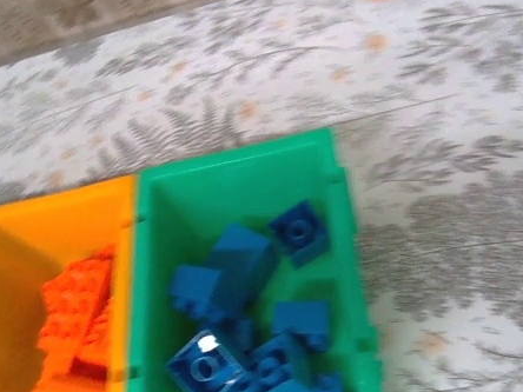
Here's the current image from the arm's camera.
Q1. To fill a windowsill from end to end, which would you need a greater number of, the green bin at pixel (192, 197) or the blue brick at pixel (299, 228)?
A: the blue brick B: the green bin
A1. A

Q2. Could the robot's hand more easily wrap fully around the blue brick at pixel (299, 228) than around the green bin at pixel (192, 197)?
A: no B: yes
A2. B

